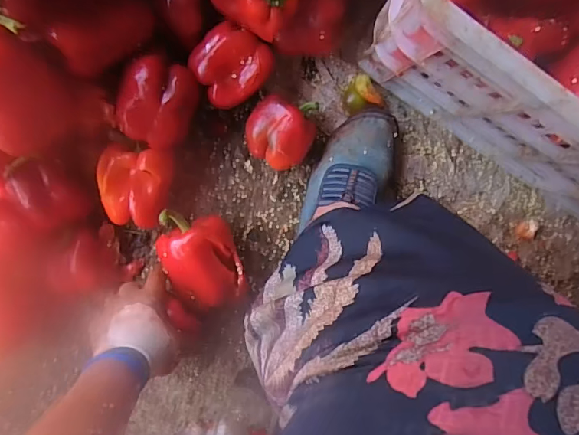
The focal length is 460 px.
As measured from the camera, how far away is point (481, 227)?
2.042 feet

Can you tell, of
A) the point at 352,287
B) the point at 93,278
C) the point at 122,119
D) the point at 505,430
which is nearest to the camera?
the point at 505,430

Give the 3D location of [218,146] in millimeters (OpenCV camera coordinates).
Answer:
(-94, -94, 609)

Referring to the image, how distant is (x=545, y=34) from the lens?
0.371m

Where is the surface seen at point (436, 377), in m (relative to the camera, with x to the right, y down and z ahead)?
(0.053, 0.058, 0.167)

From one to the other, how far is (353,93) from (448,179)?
17.0cm

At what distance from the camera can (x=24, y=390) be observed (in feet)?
2.138

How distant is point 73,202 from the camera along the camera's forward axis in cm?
56.6

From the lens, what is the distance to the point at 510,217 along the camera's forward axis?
0.620 meters

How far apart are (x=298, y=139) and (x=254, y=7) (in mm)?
153

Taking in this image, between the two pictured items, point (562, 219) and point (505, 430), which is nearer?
point (505, 430)

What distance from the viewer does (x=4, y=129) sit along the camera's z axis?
1.486ft

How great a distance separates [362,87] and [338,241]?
0.364m

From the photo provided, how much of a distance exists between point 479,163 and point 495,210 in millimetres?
68

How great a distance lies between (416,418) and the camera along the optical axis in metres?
0.164

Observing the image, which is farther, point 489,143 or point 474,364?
point 489,143

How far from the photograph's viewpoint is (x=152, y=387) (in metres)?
0.651

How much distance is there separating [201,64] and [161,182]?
14.7cm

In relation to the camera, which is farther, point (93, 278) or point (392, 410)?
point (93, 278)

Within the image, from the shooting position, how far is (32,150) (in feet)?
1.620

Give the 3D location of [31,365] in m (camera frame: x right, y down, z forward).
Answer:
(-0.363, 0.208, 0.647)

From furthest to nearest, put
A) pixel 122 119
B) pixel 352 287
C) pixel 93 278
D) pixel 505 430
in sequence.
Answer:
pixel 93 278 → pixel 122 119 → pixel 352 287 → pixel 505 430

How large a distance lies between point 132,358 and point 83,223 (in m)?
0.217
